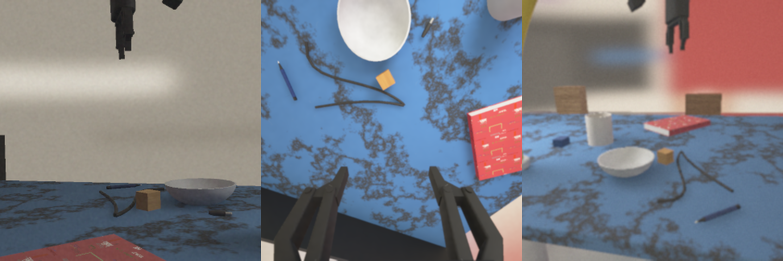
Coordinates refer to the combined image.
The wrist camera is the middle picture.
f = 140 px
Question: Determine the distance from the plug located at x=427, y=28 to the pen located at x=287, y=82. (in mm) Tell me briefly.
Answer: Just about 350 millimetres.

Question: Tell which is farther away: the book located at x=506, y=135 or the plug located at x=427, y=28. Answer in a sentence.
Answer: That's the book.

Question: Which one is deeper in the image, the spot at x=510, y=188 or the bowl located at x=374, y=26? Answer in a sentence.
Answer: That would be the spot at x=510, y=188.

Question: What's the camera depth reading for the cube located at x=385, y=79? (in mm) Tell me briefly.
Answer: Roughly 330 millimetres.

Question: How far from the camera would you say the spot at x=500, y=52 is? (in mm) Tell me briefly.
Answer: Looks like 335 millimetres.

